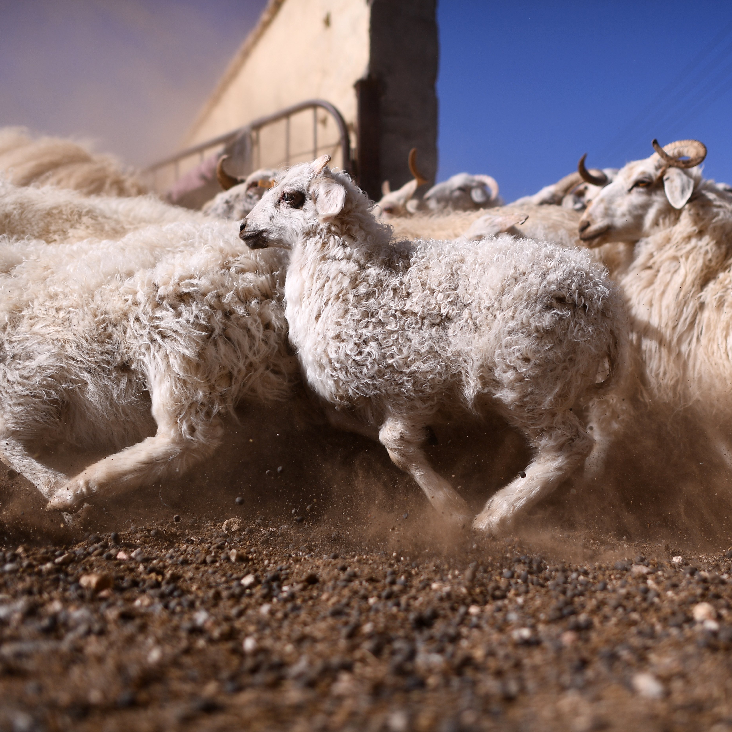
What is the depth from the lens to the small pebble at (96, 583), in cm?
218.9
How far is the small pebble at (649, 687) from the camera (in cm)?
146.2
